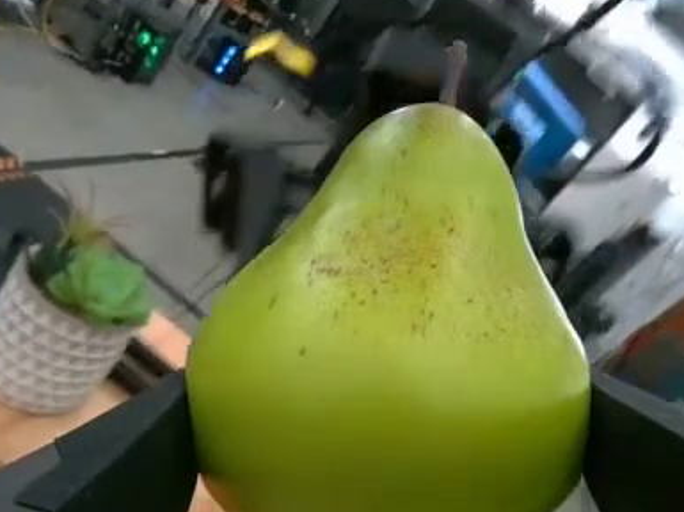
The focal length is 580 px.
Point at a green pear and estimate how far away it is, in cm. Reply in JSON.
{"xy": [389, 372], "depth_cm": 8.3}
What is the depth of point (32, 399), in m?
0.557
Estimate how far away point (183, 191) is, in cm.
350.1
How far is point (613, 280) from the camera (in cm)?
489.1
